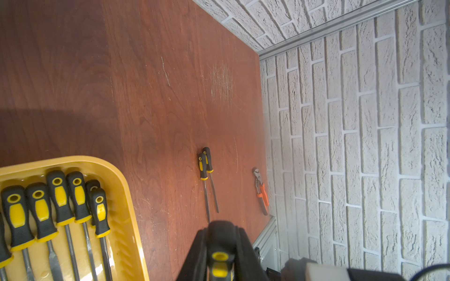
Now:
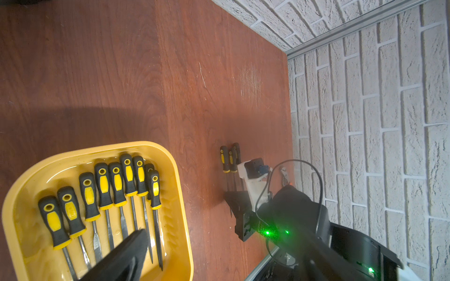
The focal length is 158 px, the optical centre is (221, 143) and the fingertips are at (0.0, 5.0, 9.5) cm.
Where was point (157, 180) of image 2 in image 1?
[102, 201]
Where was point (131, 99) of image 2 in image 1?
[65, 99]
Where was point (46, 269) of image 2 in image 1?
out of view
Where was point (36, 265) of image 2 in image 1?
out of view
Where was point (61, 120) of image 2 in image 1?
out of view
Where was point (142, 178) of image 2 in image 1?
[82, 199]
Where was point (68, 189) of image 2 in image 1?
out of view
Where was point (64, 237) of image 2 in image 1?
out of view
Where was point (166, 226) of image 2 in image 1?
[119, 253]
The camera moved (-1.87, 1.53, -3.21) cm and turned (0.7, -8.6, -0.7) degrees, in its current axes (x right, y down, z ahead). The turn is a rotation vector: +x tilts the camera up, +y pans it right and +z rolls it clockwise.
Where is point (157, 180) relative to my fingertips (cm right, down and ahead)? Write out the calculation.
Same point in image 1: (102, 201)
Lens distortion: small
Corrected for the turn = (102, 201) rotated by (-0.7, 8.6, 0.7) degrees = (135, 197)
Parallax in x = 135 - 157 = -22 px
Pixels from centre = 135 - 221 = -86 px
Depth = (focal length · move right - pixels from centre · move ahead) / parallax = (158 · (-1.87) - (-86) · (-3.21)) / (-22) = (-295.46 - 276.06) / (-22) = -571.52 / (-22) = 26.0 cm
Right of the camera ≈ -10.7 cm
Down from the camera ≈ 5.6 cm
Offset = (right, down, depth) - fingertips = (-10.7, 5.6, 26.0) - (0.0, 5.0, 9.5) = (-10.7, 0.6, 16.5) cm
Between the fingers? no
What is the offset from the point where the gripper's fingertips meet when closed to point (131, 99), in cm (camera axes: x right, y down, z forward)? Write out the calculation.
Same point in image 1: (65, 99)
Lens distortion: small
Corrected for the turn = (65, 99) rotated by (-0.7, 8.6, 0.7) degrees = (107, 105)
Parallax in x = 107 - 131 = -24 px
Pixels from centre = 107 - 221 = -114 px
Depth = (focal length · move right - pixels from centre · move ahead) / parallax = (158 · (-1.87) - (-114) · (-3.21)) / (-24) = (-295.46 - 365.94) / (-24) = -661.4 / (-24) = 27.6 cm
Right of the camera ≈ -15.9 cm
Down from the camera ≈ -7.2 cm
Offset = (right, down, depth) - fingertips = (-15.9, -7.2, 27.6) - (0.0, 5.0, 9.5) = (-15.9, -12.2, 18.1) cm
Between the fingers? no
